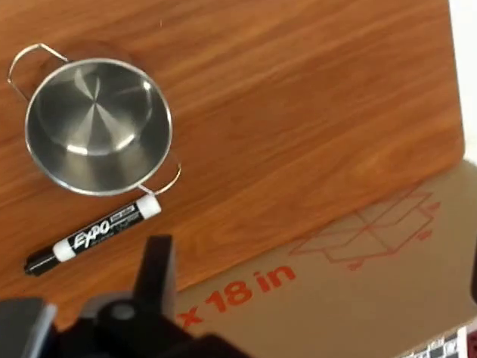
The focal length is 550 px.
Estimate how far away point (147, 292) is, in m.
0.125
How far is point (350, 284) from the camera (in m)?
0.458
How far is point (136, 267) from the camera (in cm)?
48.5
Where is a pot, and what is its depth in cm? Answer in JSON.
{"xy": [94, 172], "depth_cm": 40.4}
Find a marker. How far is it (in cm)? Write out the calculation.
Pixel: (103, 232)
Edges: (24, 270), (157, 201)
Apparent size = sqrt((157 - 24)**2 + (270 - 201)**2) = 150 px
Real size ~ 11.9 cm
Depth = focal length * real size / apparent size = 550 * 11.9 / 150 = 43.6 cm
